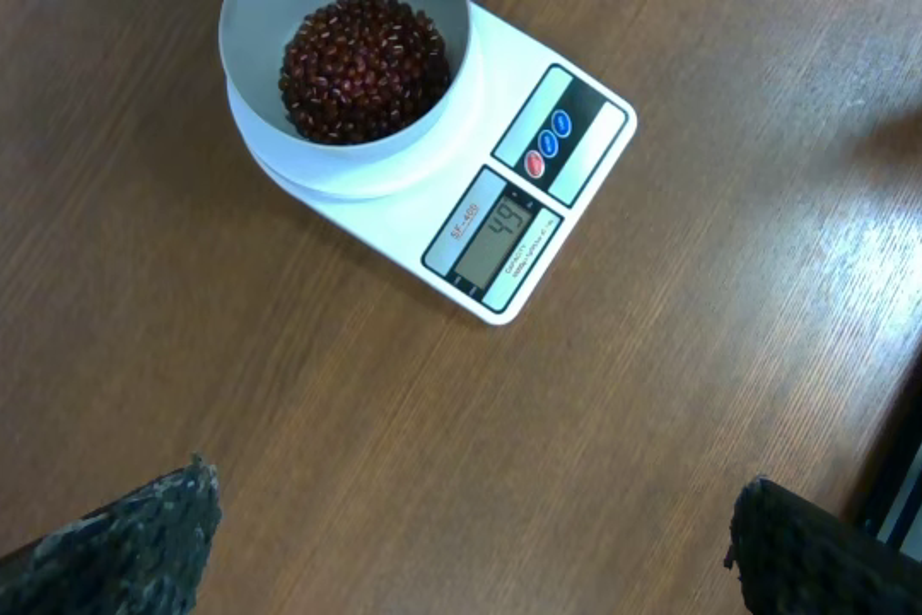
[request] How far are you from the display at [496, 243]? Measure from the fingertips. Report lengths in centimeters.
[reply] 23.1
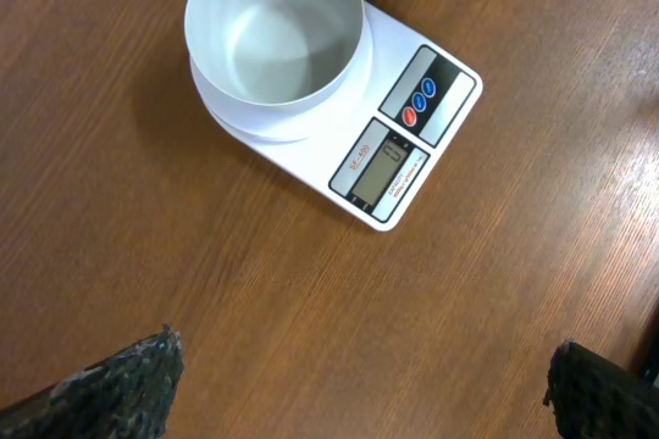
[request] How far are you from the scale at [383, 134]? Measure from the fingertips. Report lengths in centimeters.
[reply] 24.4
